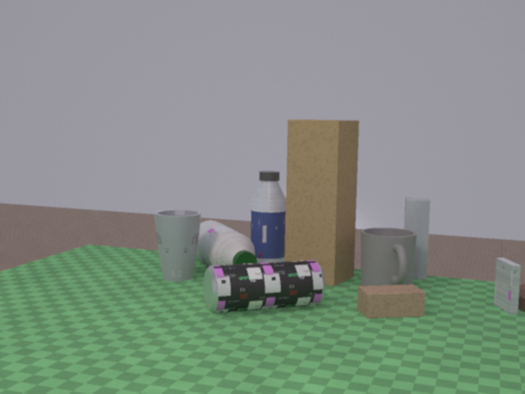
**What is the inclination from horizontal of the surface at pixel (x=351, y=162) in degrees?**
90

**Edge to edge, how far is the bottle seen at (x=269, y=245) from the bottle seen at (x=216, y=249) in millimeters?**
16

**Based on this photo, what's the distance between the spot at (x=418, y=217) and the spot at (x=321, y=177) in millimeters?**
155

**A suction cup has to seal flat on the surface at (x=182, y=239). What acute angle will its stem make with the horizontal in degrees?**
7

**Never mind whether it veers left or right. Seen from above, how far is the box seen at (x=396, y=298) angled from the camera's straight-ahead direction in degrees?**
80

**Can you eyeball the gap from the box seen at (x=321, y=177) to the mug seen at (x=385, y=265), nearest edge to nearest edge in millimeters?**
21

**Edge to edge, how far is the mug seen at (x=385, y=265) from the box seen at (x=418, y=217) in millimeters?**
19

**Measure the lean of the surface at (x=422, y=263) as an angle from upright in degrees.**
0

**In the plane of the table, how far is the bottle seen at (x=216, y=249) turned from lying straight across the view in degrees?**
69

